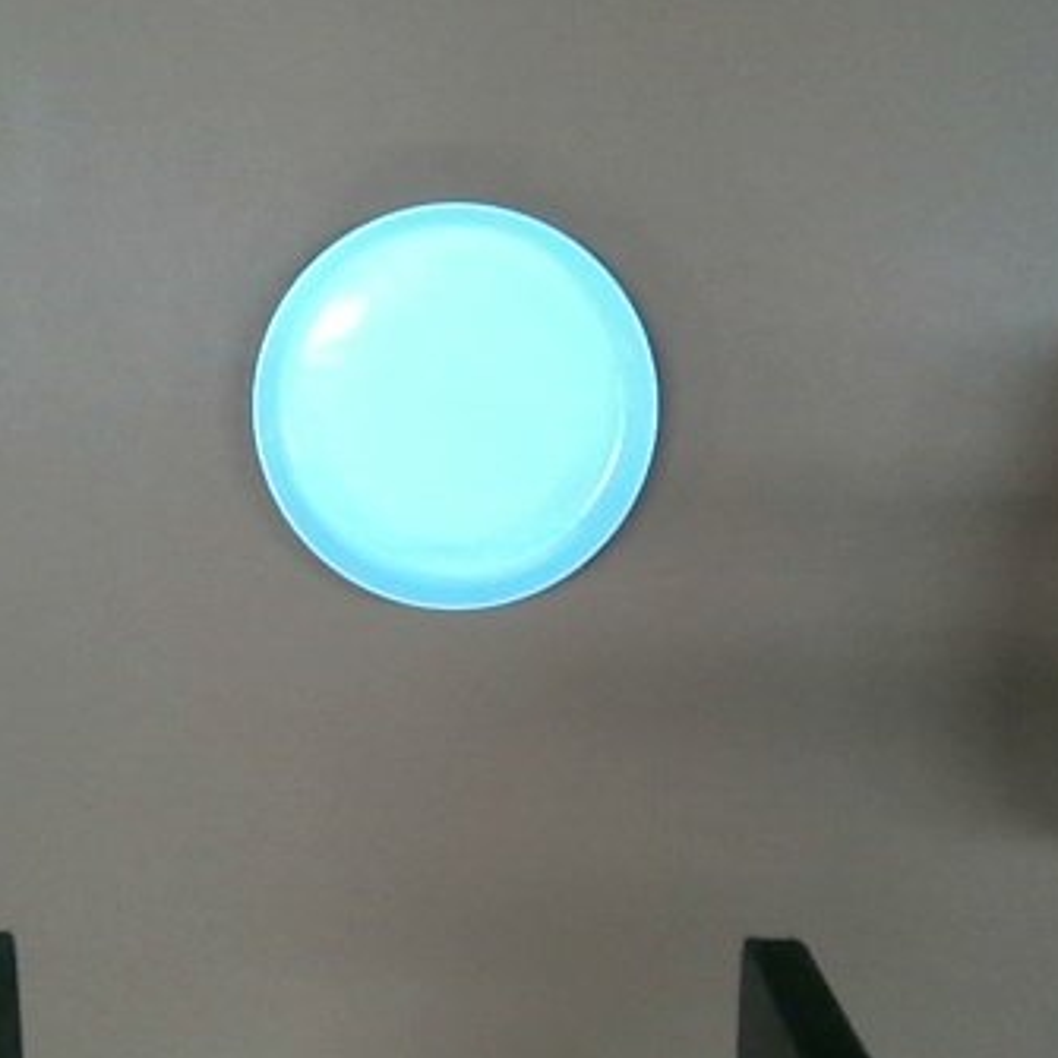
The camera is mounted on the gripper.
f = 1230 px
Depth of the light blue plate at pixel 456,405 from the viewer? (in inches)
22.7 inches
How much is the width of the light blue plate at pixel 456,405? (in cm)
18.8 centimeters
